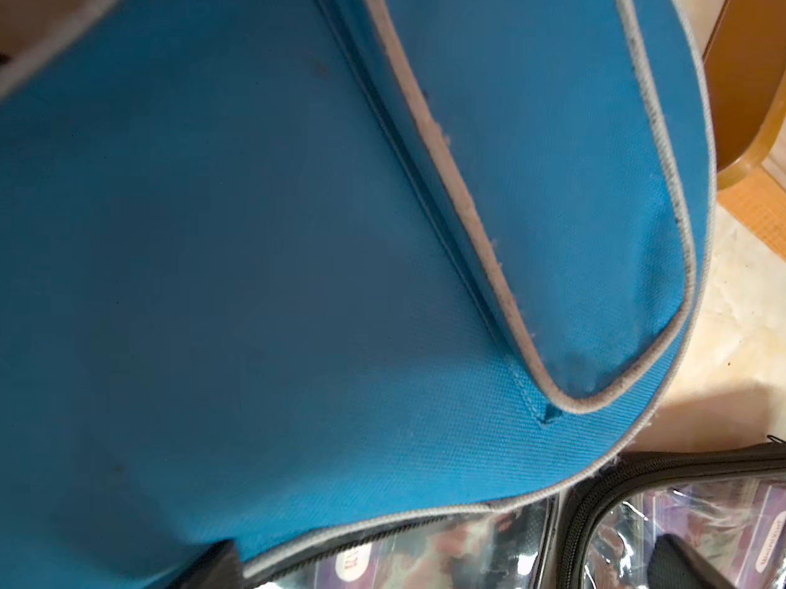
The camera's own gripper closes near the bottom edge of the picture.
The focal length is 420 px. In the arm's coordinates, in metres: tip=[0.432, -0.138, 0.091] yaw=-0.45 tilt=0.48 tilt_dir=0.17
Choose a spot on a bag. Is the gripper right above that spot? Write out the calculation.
Bag: at (474, 266)
Going straight down, the gripper lands at: (416, 514)
Error right in the image ≈ 0.017 m
Error up in the image ≈ 0.061 m
Image right, in the arm's axes = (cos(yaw), sin(yaw)) = (cos(-0.45), sin(-0.45)) = (0.900, -0.435)
Image up, in the arm's axes = (-sin(yaw), cos(yaw)) = (0.435, 0.900)
Move = error right * image right + error up * image up = 0.017 * (0.900, -0.435) + 0.061 * (0.435, 0.900) = (0.042, 0.048) m
Goal = tip + move = (0.432, -0.138) + (0.042, 0.048) = (0.474, -0.090) m
Distance to move = sqrt(0.042^2 + 0.048^2) = 0.064 m
Lined up (within 0.02 m)? 0.064 >= 0.02, so no
